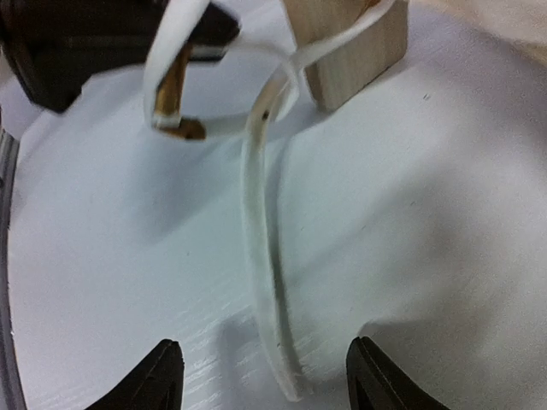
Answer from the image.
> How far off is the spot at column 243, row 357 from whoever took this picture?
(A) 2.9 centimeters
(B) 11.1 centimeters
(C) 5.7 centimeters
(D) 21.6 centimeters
(B)
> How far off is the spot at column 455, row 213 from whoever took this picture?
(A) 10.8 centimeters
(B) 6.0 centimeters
(A)
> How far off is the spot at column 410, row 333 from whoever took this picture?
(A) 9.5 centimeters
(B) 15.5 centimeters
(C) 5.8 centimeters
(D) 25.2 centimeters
(A)
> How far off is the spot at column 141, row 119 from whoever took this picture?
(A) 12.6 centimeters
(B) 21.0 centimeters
(B)
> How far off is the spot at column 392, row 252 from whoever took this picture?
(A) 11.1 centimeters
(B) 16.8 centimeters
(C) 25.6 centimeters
(A)
